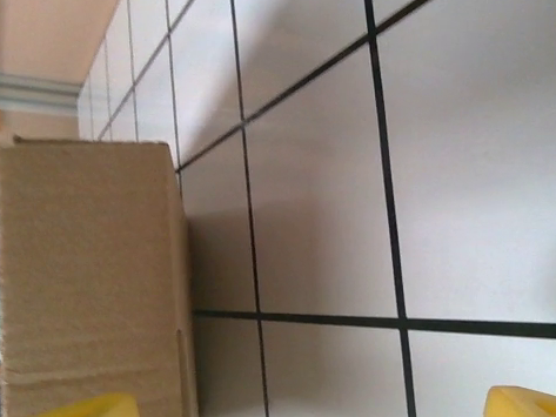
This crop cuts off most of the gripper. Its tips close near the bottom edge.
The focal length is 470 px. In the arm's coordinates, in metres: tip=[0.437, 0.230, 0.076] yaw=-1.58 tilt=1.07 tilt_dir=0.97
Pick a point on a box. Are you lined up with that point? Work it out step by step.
Box: at (88, 274)
Going straight down, the gripper lands at: (495, 371)
Offset right in the image ≈ -0.055 m
Offset up in the image ≈ 0.029 m
Image right, in the arm's axes = (cos(yaw), sin(yaw)) = (cos(-1.58), sin(-1.58)) = (-0.009, -1.000)
Image up, in the arm's axes = (-sin(yaw), cos(yaw)) = (1.000, -0.009)
Move = offset right × image right + offset up × image up = -0.055 × (-0.009, -1.000) + 0.029 × (1.000, -0.009) = (0.029, 0.055) m
New position = tip + move = (0.437, 0.230) + (0.029, 0.055) = (0.466, 0.285) m
Length of the move = √(0.029² + 0.055²) = 0.062 m
Lined up (within 0.02 m)? 0.062 ≥ 0.02, so no
